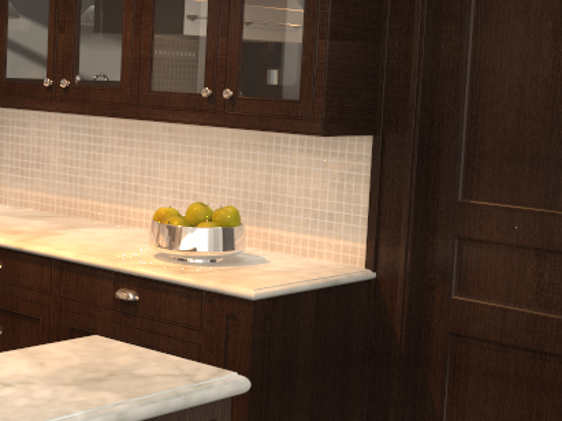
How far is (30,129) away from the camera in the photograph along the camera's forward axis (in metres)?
4.90

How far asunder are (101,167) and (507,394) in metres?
1.80

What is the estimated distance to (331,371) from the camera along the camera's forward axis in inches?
150

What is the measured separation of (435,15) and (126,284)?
4.19 ft

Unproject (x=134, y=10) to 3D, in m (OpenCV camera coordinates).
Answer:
(-0.50, -0.69, 4.10)

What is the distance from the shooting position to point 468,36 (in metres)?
3.77

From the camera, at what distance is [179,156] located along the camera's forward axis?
14.5 ft

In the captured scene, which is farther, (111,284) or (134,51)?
(134,51)

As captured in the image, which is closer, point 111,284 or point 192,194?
point 111,284

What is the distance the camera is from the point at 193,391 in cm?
168

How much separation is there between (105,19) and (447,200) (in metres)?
1.34

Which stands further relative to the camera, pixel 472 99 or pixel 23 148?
pixel 23 148

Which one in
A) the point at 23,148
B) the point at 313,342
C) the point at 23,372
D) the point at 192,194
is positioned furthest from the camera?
the point at 23,148

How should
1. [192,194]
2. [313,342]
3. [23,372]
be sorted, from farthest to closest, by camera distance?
[192,194] → [313,342] → [23,372]

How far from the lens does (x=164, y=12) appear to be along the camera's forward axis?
4.01 m

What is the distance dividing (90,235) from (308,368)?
103 centimetres

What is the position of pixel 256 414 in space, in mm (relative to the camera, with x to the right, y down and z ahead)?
(-74, 590, 3518)

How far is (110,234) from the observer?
4.35m

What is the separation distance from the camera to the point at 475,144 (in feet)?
12.4

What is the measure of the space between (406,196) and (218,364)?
0.81 m

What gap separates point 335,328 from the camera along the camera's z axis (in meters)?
3.80

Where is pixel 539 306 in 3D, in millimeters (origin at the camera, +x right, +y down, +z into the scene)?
(763, 285, 3694)

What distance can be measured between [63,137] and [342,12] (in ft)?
5.17
